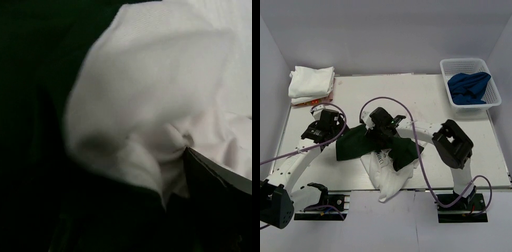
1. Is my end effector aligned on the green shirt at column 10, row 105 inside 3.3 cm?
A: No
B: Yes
A
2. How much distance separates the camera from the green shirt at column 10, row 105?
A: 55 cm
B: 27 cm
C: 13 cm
C
